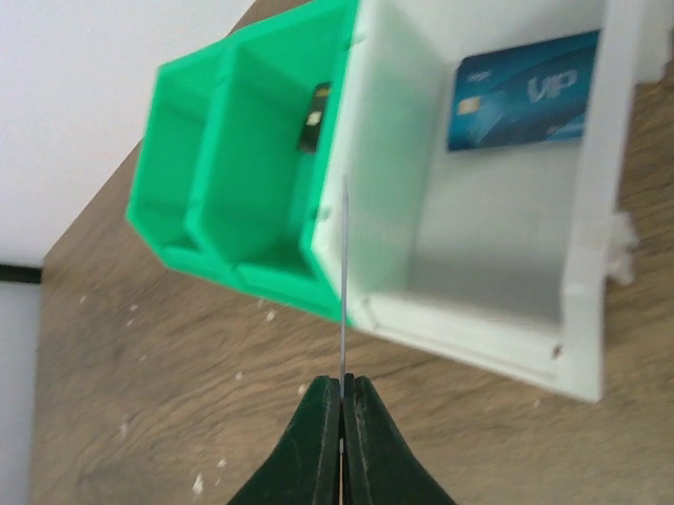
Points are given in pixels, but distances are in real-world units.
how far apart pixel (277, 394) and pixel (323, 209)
0.180 m.
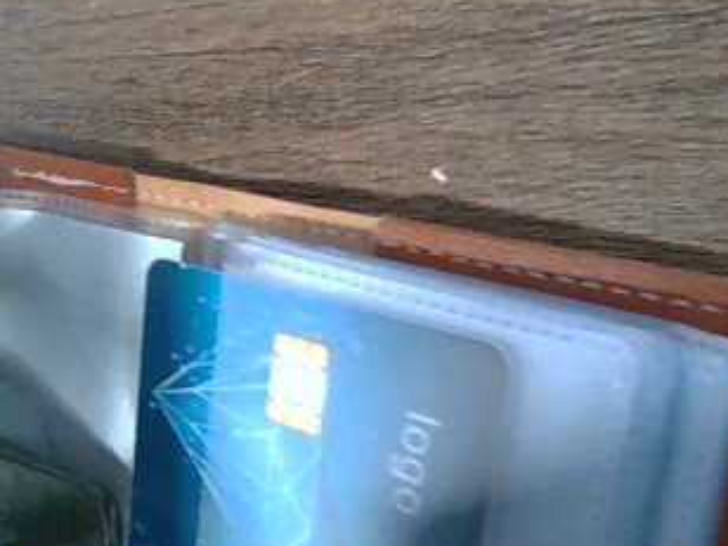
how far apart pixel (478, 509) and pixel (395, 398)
0.015 m.
